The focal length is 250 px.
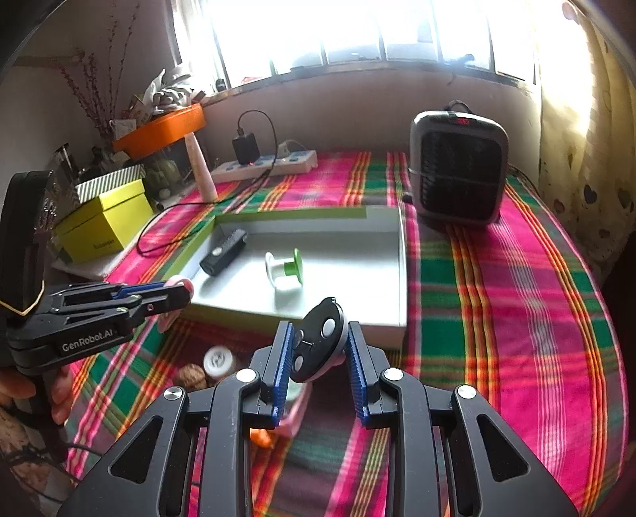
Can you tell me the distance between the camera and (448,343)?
0.538ft

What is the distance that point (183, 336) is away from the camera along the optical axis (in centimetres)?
21.3

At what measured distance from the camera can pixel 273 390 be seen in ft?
0.234

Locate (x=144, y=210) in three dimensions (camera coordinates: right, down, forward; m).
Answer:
(-0.404, -0.131, 0.461)

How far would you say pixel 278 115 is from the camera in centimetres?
54.1

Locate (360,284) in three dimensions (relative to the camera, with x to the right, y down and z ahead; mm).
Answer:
(41, 16, 224)

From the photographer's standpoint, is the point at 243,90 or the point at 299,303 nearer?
the point at 299,303

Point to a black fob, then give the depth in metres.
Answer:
[318,338], 0.109 metres

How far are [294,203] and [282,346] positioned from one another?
29.9cm

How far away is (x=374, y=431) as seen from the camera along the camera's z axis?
0.130 meters

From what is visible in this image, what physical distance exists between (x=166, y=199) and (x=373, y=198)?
536 millimetres

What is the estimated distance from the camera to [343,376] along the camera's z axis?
0.540 ft

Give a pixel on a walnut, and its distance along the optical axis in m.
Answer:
(192,376), 0.155 m

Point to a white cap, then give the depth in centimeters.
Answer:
[217,358], 17.0 centimeters

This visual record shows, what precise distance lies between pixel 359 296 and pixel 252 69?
65.4cm

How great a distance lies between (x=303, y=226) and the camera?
291 millimetres

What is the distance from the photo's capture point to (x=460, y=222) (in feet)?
0.830

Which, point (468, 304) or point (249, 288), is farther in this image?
point (249, 288)

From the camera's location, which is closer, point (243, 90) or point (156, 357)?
point (156, 357)
